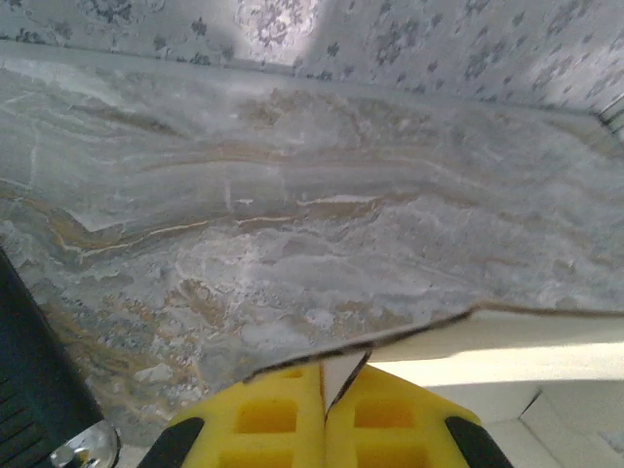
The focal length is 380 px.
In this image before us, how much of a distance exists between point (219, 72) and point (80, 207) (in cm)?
15.4

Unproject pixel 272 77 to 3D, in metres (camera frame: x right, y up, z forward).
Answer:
(-0.037, 0.131, 0.319)

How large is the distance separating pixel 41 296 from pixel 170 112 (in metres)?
0.142

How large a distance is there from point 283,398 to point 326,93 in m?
0.303

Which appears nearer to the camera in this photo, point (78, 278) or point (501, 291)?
point (78, 278)

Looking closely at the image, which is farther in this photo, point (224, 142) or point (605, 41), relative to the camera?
point (605, 41)

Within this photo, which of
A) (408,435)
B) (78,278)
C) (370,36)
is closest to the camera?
(408,435)

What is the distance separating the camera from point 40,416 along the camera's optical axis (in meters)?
0.109

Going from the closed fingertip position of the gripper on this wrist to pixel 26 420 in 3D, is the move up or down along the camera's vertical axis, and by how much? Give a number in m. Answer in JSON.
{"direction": "down", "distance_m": 0.018}

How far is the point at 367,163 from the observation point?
308 mm

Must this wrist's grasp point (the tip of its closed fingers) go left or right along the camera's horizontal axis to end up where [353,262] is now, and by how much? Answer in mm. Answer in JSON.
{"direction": "right", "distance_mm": 23}

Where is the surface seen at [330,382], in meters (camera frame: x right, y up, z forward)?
(0.003, -0.029, 0.075)

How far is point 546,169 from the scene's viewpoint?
40.7 cm

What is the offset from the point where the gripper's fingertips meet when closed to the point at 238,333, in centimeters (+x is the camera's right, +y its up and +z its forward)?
(-4.4, -1.9, 11.5)

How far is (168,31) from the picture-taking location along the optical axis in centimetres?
28.4

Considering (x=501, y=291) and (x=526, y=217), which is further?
(x=526, y=217)

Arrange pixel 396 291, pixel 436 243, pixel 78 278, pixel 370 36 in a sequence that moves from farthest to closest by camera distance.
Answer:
pixel 370 36 → pixel 436 243 → pixel 396 291 → pixel 78 278

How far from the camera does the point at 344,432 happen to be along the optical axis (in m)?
0.059

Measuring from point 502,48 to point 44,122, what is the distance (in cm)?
41.3

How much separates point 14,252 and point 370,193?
0.222 m

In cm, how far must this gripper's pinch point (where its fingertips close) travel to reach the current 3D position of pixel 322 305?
14.1

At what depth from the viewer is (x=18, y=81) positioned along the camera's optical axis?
0.229 m

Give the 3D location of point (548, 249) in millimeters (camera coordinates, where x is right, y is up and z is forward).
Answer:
(209, -13, 343)

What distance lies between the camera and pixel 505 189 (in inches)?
14.21

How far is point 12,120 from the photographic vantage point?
216 millimetres

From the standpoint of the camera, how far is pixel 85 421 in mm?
114

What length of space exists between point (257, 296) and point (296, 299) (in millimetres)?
24
